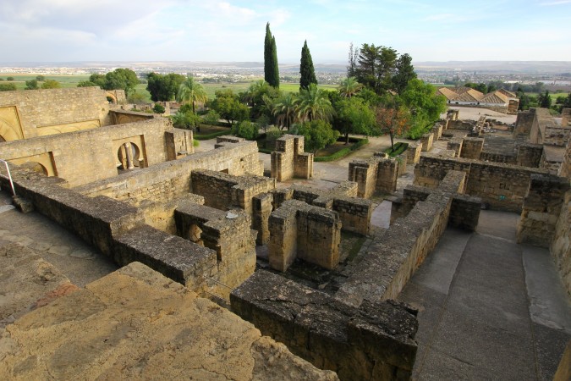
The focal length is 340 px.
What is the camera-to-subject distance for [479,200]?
328 inches

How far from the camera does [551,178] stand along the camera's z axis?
771 centimetres

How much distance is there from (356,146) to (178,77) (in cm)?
3961

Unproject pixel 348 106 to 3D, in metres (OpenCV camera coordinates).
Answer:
(5.13, -6.89, 27.78)

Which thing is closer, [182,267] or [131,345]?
[131,345]

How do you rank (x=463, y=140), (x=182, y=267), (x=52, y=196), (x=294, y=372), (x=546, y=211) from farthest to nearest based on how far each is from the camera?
(x=463, y=140)
(x=546, y=211)
(x=52, y=196)
(x=182, y=267)
(x=294, y=372)

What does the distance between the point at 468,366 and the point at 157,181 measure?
9140 mm

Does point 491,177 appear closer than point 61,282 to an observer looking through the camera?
No

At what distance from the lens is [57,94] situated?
1730cm

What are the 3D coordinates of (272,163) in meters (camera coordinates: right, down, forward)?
(-0.70, -1.47, 18.75)

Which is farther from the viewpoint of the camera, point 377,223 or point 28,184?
point 377,223

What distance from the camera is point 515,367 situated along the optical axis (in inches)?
174

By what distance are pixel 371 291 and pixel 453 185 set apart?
580 cm

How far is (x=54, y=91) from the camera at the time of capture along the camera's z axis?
681 inches

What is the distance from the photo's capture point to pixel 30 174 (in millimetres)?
6992

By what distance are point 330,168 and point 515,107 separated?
110 feet

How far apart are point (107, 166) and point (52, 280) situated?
1319 centimetres

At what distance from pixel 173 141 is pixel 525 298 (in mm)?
15688

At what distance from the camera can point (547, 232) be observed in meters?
7.80

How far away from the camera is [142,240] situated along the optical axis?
15.0 feet

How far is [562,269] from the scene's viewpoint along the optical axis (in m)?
6.60

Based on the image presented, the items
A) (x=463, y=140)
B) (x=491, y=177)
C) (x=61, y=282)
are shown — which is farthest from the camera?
(x=463, y=140)

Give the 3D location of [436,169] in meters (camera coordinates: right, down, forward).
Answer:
(5.29, -0.73, 11.93)
